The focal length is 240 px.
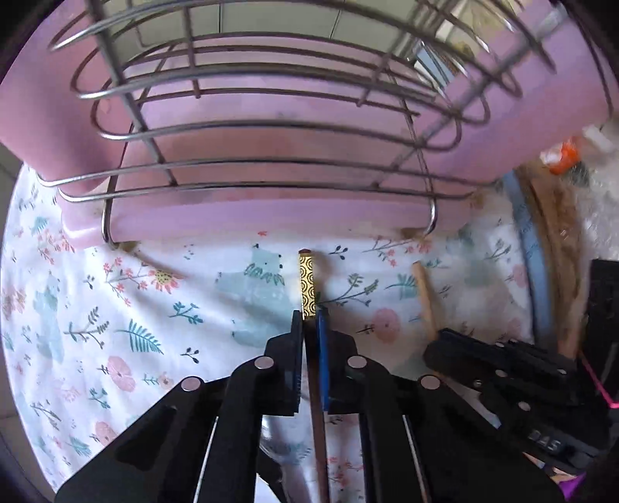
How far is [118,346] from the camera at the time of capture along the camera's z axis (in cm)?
8.9

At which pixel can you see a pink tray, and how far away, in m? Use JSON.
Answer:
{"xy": [240, 221], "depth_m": 0.093}

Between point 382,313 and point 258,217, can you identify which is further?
point 382,313

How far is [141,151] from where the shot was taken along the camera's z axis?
85mm

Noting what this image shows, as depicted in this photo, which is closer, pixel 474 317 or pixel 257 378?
pixel 257 378

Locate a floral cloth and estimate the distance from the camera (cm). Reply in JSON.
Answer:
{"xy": [128, 310], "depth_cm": 9.4}

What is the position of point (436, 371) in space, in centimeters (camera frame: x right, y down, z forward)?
(7.4, 6.7, 11.3)

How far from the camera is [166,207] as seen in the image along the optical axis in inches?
3.24

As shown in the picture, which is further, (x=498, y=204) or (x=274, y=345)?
(x=498, y=204)

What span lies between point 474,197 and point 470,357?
0.134 meters

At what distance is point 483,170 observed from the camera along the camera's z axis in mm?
89

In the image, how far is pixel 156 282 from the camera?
102mm

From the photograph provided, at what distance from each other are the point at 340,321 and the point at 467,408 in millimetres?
77

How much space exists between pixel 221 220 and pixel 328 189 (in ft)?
0.149

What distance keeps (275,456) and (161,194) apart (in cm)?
13.7

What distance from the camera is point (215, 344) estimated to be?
10.2 centimetres

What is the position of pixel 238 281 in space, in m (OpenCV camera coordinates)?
(-0.035, 0.013, 0.112)

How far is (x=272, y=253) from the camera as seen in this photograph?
0.390 feet

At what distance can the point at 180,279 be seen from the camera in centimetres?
10.6
